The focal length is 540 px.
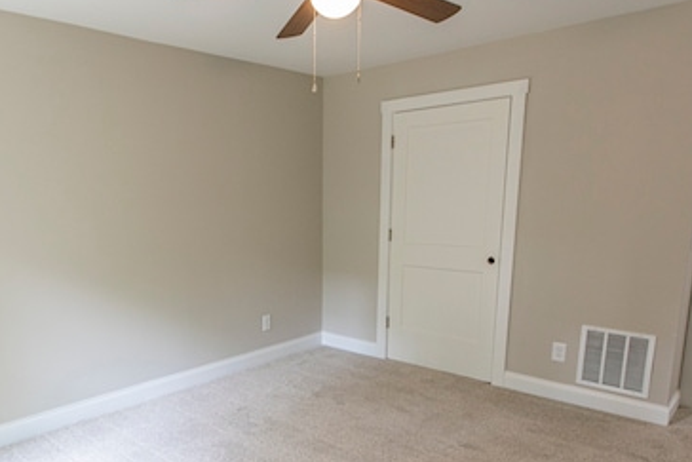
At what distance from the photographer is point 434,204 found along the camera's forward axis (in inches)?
166

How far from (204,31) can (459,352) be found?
282cm

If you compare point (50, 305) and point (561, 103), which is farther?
point (561, 103)

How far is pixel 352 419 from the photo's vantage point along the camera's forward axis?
3224 mm

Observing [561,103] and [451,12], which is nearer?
[451,12]

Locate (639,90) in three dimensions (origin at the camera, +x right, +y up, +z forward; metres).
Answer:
(1.58, 0.74, 3.43)

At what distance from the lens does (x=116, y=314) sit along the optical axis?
3.17 metres

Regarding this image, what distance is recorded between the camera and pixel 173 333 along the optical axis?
3.53 m

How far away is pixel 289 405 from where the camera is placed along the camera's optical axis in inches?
133

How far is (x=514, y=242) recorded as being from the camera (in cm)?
387

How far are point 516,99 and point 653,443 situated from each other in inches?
85.9

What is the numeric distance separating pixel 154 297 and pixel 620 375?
294 centimetres

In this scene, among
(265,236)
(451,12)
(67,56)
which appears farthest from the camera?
(265,236)

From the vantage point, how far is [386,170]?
14.5 feet

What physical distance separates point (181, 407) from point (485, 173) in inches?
102

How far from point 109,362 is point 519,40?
129 inches

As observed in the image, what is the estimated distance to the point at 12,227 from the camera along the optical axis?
266 cm

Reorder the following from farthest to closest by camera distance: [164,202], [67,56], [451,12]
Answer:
[164,202]
[67,56]
[451,12]

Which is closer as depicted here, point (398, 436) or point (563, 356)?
point (398, 436)

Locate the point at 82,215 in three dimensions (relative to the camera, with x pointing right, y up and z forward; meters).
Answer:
(-1.55, 0.09, 2.99)

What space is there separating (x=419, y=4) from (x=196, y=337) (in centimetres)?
251

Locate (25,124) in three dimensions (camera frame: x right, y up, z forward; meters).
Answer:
(-1.71, 0.57, 2.72)

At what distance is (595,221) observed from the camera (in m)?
3.58
